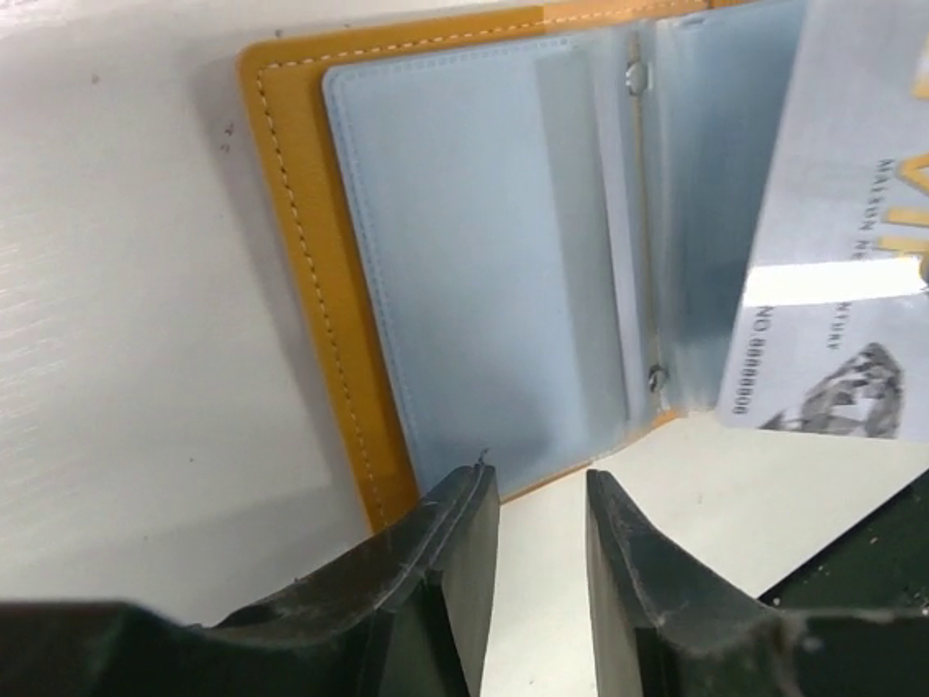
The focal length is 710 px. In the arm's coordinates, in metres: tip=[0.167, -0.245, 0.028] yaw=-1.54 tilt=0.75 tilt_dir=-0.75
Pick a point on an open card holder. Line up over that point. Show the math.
Open card holder: at (487, 263)
Going straight down, the gripper lands at: (500, 451)
Error right in the image ≈ -0.001 m
Error up in the image ≈ 0.043 m
Image right, in the arm's axes = (cos(yaw), sin(yaw)) = (cos(-1.54), sin(-1.54)) = (0.031, -1.000)
Image up, in the arm's axes = (-sin(yaw), cos(yaw)) = (1.000, 0.031)
Move = error right × image right + error up × image up = -0.001 × (0.031, -1.000) + 0.043 × (1.000, 0.031) = (0.043, 0.002) m
New position = tip + move = (0.167, -0.245) + (0.043, 0.002) = (0.210, -0.243) m
Length of the move = √(0.043² + 0.002²) = 0.043 m
Already lined up (within 0.02 m)? 0.043 ≥ 0.02, so no
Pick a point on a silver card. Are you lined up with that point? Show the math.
Silver card: at (892, 197)
Going straight down, the gripper lands at: (500, 451)
Error right in the image ≈ 0.056 m
Error up in the image ≈ 0.058 m
Image right, in the arm's axes = (cos(yaw), sin(yaw)) = (cos(-1.54), sin(-1.54)) = (0.031, -1.000)
Image up, in the arm's axes = (-sin(yaw), cos(yaw)) = (1.000, 0.031)
Move = error right × image right + error up × image up = 0.056 × (0.031, -1.000) + 0.058 × (1.000, 0.031) = (0.060, -0.054) m
New position = tip + move = (0.167, -0.245) + (0.060, -0.054) = (0.227, -0.299) m
Length of the move = √(0.060² + (-0.054)²) = 0.081 m
Lined up (within 0.02 m)? 0.081 ≥ 0.02, so no
